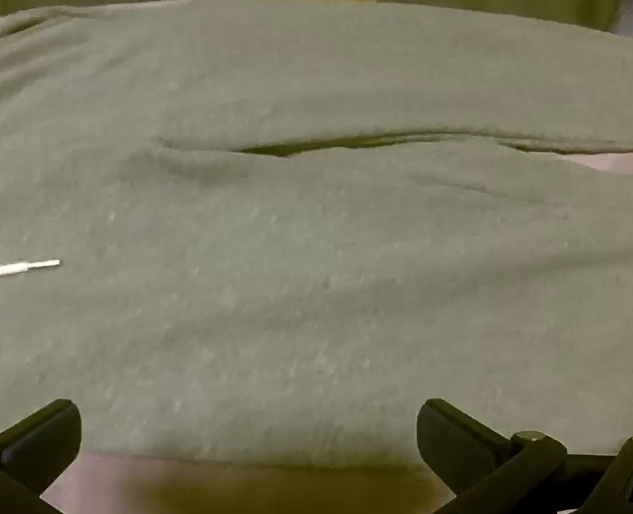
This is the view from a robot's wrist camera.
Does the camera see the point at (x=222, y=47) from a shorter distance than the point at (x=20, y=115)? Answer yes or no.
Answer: No
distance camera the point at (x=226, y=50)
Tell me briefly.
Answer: Looks like 44.1 centimeters.
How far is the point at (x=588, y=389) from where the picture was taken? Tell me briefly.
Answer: Approximately 30.8 centimeters.
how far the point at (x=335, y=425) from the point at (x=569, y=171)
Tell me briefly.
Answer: Around 26.8 centimeters, point to point.
